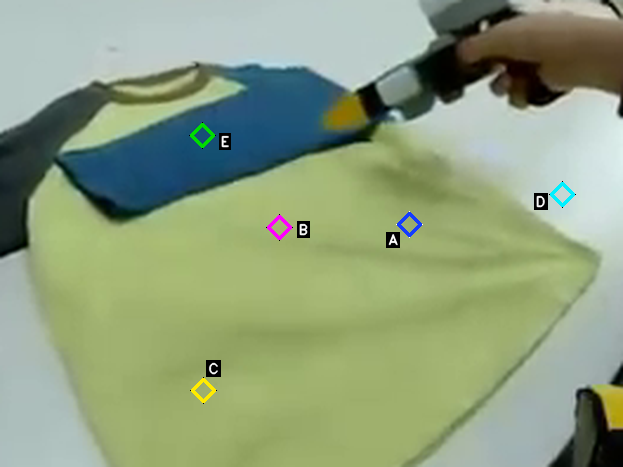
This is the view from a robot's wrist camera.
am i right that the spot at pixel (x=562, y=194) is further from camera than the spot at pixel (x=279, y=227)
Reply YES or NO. YES
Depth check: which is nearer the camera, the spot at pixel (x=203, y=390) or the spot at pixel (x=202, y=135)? the spot at pixel (x=203, y=390)
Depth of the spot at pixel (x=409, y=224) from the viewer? 36.3 centimeters
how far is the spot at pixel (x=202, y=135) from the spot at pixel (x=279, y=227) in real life 12.3 centimeters
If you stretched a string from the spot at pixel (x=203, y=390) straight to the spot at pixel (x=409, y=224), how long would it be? 19.5 centimeters
